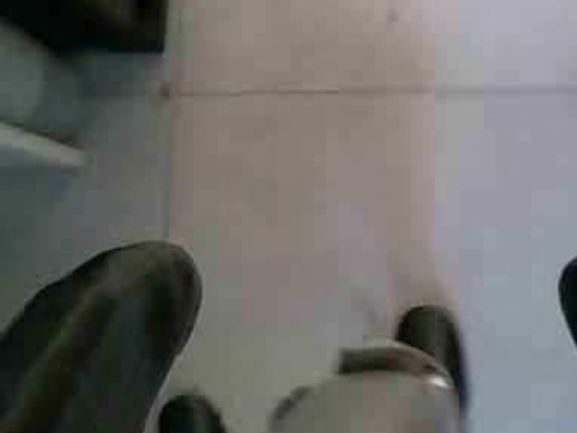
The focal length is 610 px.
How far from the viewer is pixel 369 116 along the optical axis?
25.75 inches

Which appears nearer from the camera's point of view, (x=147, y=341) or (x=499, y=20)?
(x=147, y=341)

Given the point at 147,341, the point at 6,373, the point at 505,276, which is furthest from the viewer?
the point at 505,276

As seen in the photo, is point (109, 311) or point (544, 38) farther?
point (544, 38)

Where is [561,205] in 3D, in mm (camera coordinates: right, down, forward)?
(280, -11, 611)

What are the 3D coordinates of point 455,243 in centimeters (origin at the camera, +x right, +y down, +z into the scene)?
(17.4, 2.8, 62.9)

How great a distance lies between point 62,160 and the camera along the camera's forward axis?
26.85 inches

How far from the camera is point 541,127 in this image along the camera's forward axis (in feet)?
2.03

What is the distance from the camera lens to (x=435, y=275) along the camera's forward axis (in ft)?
2.07

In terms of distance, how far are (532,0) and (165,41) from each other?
1.337 ft

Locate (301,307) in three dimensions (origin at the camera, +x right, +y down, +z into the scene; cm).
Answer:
(1.5, 9.6, 65.8)

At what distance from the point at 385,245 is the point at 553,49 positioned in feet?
0.90

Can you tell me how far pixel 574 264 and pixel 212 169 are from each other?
0.60 metres

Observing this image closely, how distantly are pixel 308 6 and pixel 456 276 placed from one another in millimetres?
336

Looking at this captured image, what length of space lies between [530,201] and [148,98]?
0.43 meters

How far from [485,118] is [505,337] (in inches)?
8.95

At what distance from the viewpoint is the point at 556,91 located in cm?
61.9

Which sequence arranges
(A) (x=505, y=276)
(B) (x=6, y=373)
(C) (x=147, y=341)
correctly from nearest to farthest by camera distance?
(B) (x=6, y=373)
(C) (x=147, y=341)
(A) (x=505, y=276)

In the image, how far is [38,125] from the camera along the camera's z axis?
0.65 metres

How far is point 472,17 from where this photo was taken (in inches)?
25.19

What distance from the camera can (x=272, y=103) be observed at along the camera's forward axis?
677mm

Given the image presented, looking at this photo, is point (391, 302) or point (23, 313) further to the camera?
point (391, 302)

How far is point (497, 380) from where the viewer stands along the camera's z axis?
614mm
